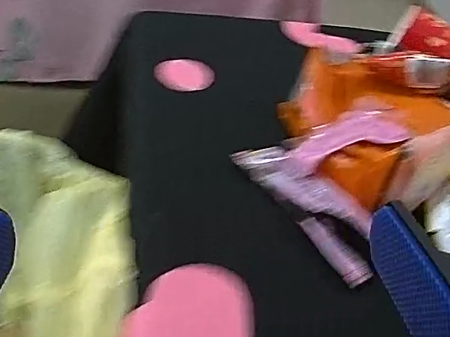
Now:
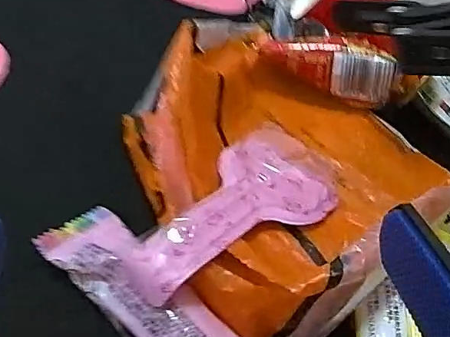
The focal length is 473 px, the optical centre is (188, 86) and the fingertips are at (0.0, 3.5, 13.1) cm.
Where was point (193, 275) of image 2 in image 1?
[322, 159]
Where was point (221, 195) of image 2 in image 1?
[339, 126]
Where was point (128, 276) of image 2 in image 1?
[286, 165]
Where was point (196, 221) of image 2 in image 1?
[324, 136]
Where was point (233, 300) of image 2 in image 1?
[346, 173]
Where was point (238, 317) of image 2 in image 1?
[350, 182]
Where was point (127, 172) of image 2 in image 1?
[281, 132]
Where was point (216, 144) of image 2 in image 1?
[337, 109]
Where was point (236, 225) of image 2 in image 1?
[348, 139]
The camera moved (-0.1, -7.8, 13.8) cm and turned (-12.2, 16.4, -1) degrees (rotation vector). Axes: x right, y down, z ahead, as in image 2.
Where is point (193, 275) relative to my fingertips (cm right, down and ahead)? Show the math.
Same point in image 1: (322, 159)
Lens distortion: noticeable, but triangulation still works here
Corrected for the turn = (322, 159) rotated by (12.2, -16.4, 1) degrees = (182, 57)
Shift in y = 57 − 275 = -218 px
Pixels from centre = 57 − 86 = -29 px
Depth = (focal length × move down − pixels from centre × move ahead) ÷ shift = (473 × (-7.8) − (-29) × 13.8) ÷ (-218) = (-3689.4 − (-400.2)) ÷ (-218) = -3289.2 ÷ (-218) = 15.1 cm
Right of the camera ≈ 0.1 cm
Down from the camera ≈ 6.4 cm
Offset = (right, down, depth) − fingertips = (0.1, 6.4, 15.1) − (0.0, 3.5, 13.1) = (0.1, 2.9, 2.0) cm
Is that point where the fingertips would close? no
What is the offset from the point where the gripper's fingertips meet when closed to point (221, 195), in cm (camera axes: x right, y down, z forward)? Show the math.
Same point in image 1: (339, 126)
Lens distortion: small
Corrected for the turn = (339, 126) rotated by (12.2, -16.4, 1) degrees = (199, 26)
Shift in y = 26 − 195 = -169 px
Pixels from centre = 26 − 86 = -60 px
Depth = (focal length × move down − pixels from centre × move ahead) ÷ shift = (473 × (-7.8) − (-60) × 13.8) ÷ (-169) = (-3689.4 − (-828)) ÷ (-169) = -2861.4 ÷ (-169) = 16.9 cm
Right of the camera = (x − centre x) × depth ÷ focal length = (221 − 188) × 16.9 ÷ 473 = 1.2 cm
Down from the camera = (y − centre y) × depth ÷ focal length = (195 − 86) × 16.9 ÷ 473 = 3.9 cm
Offset = (right, down, depth) − fingertips = (1.2, 3.9, 16.9) − (0.0, 3.5, 13.1) = (1.2, 0.4, 3.8) cm
Is that point where the fingertips would close? no
